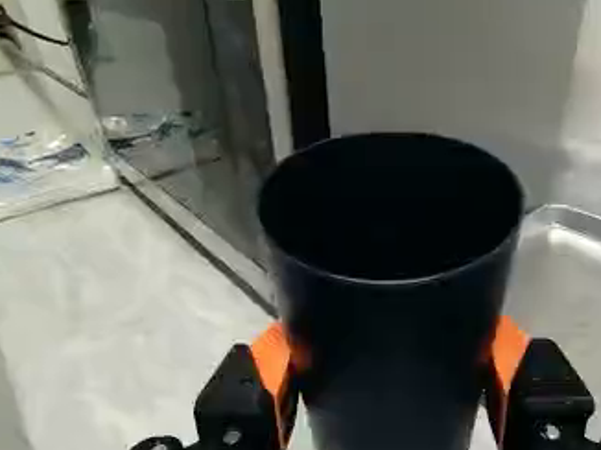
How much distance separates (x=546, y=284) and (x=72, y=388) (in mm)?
448

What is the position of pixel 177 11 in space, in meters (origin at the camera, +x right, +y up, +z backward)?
(-0.081, 0.146, -0.334)

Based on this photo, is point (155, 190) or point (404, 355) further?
point (155, 190)

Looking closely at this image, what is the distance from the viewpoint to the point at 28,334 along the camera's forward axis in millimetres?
470

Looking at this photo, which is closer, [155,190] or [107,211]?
[155,190]

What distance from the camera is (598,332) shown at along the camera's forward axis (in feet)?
1.162

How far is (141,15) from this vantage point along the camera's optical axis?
1.289 feet

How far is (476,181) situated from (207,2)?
0.220 meters

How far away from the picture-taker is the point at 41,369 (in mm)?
429

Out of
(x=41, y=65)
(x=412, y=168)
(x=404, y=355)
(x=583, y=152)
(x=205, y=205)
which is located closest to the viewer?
(x=404, y=355)

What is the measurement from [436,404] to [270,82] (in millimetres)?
202

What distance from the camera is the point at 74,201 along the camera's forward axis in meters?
0.696

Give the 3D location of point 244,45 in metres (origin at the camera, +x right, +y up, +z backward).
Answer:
(-0.031, 0.105, -0.275)

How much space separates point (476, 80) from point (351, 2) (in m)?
0.145

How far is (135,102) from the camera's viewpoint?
1.621 feet

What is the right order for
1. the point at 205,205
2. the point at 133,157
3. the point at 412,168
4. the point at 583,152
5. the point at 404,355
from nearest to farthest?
the point at 404,355 → the point at 412,168 → the point at 205,205 → the point at 583,152 → the point at 133,157

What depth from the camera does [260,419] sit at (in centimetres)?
13.0

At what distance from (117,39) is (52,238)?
11.03 inches

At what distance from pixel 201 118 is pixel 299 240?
24.0 cm

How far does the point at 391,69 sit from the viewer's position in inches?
11.39

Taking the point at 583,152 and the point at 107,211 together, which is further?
the point at 107,211

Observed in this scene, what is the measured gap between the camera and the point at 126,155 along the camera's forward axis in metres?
0.627

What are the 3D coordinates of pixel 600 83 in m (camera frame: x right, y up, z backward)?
(0.360, 0.172, -0.482)
